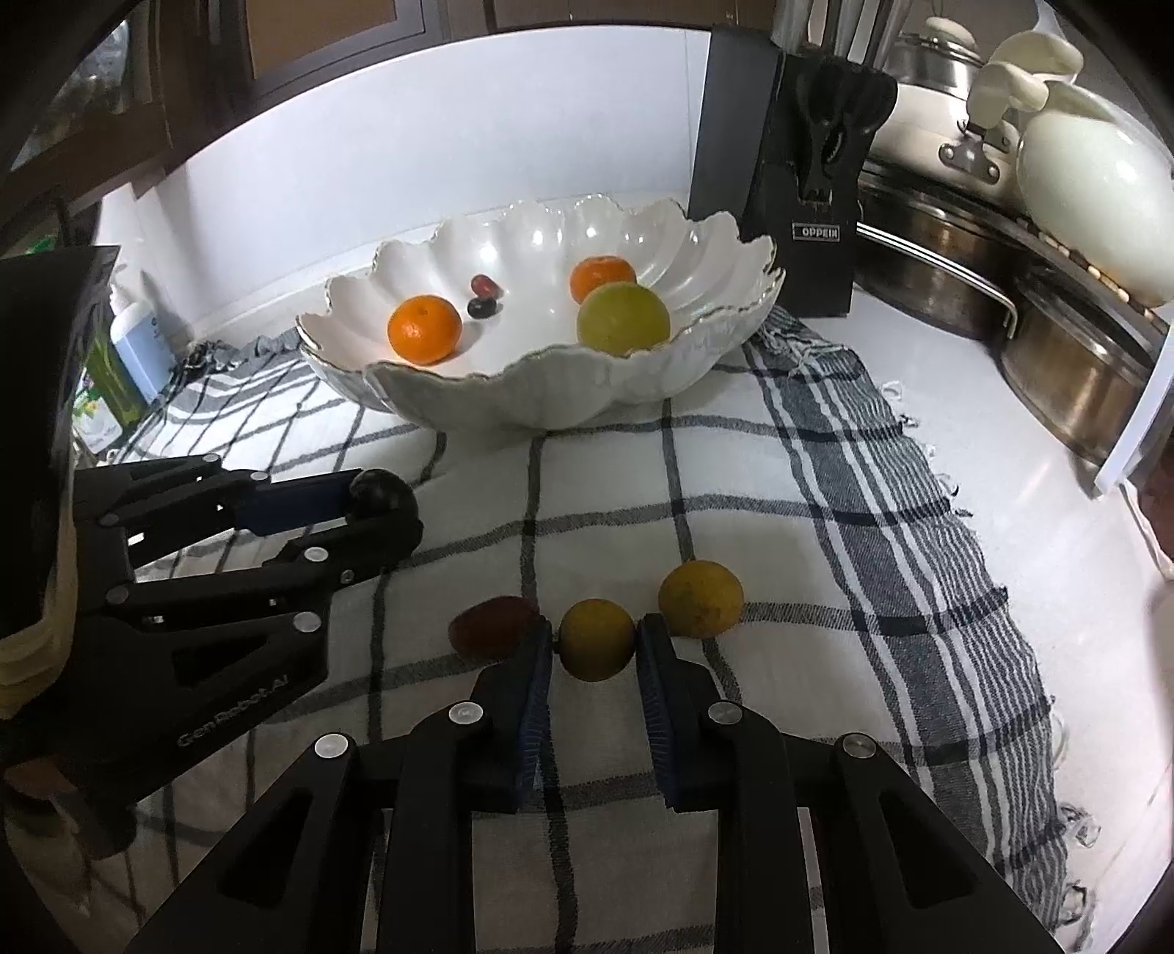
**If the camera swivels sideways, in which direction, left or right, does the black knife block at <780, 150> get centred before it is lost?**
Right

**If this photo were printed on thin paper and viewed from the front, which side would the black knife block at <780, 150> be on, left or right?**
Right

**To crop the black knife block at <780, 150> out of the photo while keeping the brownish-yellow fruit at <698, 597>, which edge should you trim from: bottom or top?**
Top

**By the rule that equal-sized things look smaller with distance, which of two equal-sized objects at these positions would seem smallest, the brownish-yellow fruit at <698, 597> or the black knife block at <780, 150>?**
The black knife block

